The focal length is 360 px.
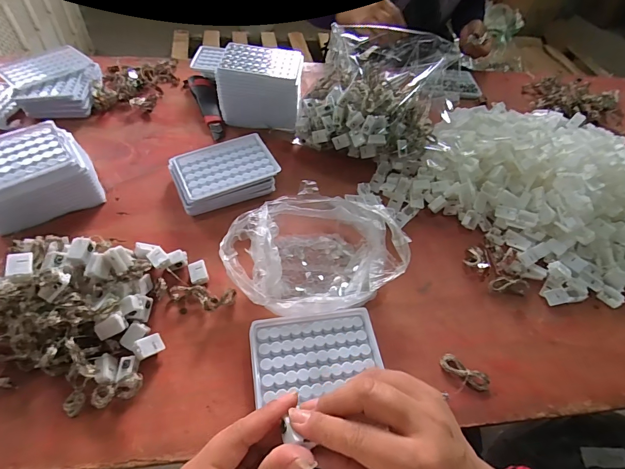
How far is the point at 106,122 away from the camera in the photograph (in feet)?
1.95

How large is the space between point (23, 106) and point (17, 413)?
488mm

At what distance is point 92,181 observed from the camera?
469mm

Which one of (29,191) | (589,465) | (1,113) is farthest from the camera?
(589,465)

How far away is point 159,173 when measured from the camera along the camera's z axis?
0.54m

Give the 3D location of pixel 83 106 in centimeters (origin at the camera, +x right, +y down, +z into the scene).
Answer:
(-37.3, -20.9, 58.2)

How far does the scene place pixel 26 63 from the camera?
608 millimetres

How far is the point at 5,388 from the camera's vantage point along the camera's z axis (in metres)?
0.34

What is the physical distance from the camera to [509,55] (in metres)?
1.48

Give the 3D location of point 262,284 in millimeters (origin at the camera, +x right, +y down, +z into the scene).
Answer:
(-54, 54, 387)

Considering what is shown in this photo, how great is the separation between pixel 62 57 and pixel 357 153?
0.54 meters

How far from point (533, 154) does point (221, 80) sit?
485 mm

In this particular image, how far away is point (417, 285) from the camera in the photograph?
1.516ft

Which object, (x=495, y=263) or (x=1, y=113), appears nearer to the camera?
(x=495, y=263)

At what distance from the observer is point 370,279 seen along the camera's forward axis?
0.41 metres

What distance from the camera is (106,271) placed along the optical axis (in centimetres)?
37.5

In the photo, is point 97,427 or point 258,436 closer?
point 258,436

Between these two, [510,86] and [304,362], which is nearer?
[304,362]

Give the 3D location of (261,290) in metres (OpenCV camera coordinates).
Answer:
(-0.054, 0.060, 0.384)

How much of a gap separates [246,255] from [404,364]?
21.6cm

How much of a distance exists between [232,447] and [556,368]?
37.7 cm

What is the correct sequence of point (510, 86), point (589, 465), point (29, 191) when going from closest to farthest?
point (29, 191) → point (589, 465) → point (510, 86)

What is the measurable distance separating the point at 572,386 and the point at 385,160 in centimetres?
38.1
